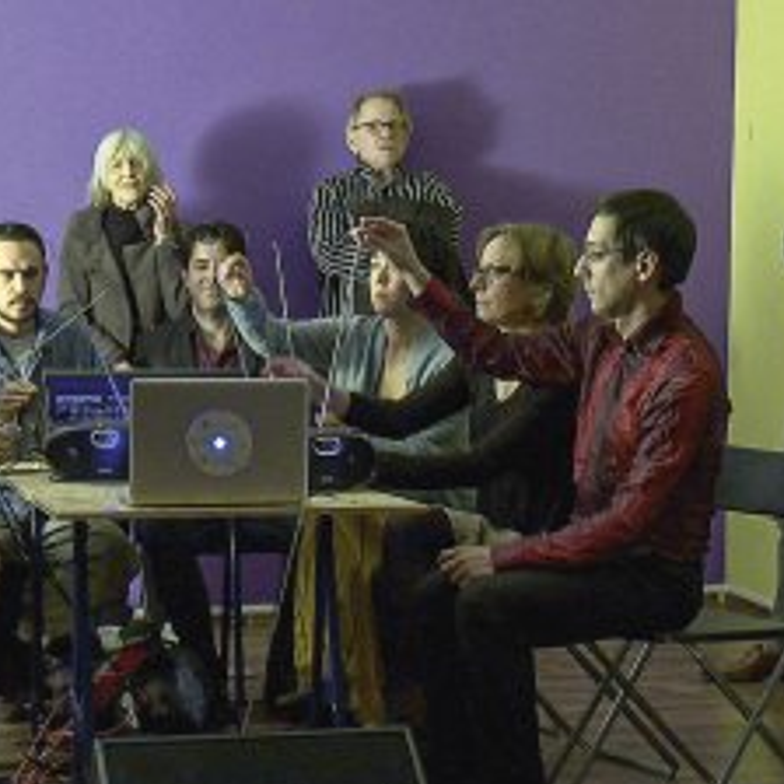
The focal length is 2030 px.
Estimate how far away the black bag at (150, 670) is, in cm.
414.5
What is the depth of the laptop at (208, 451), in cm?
348.0
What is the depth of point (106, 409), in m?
4.051
